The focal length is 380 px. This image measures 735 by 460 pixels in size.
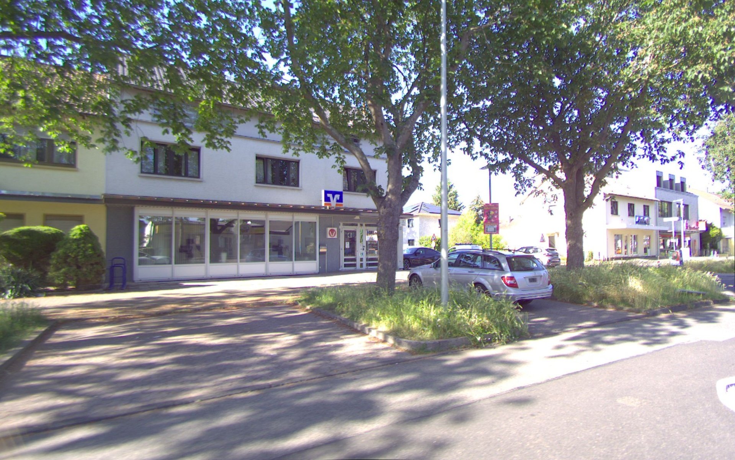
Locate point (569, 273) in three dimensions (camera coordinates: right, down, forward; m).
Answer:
(6.17, 1.21, 11.66)

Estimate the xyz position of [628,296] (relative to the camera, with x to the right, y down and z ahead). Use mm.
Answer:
(6612, 1561, 9661)

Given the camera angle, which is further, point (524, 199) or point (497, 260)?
point (524, 199)

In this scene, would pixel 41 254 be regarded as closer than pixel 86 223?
Yes

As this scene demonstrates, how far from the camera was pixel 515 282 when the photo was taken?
8940mm

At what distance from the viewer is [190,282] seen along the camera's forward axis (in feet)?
45.1

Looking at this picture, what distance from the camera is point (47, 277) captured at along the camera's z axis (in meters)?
11.1

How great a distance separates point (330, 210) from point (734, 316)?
14053mm

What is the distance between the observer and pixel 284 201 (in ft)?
59.2

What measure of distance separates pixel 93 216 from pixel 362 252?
39.6 ft

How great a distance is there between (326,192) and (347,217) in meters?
2.53

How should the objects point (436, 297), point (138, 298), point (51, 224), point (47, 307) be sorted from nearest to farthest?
point (436, 297) < point (47, 307) < point (138, 298) < point (51, 224)

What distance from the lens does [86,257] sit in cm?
1139

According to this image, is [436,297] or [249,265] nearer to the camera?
[436,297]

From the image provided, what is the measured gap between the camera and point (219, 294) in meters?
10.7

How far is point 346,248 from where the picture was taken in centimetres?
2437

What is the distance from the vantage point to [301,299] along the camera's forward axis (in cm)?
977

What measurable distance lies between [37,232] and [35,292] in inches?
73.4

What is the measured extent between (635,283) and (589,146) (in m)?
3.79

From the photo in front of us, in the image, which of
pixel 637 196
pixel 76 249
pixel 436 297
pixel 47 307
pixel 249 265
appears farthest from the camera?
pixel 637 196

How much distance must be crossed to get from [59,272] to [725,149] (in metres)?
34.1

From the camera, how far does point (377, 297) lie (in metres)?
7.42

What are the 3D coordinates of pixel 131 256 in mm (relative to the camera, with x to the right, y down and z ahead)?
(-9007, 845, 14187)
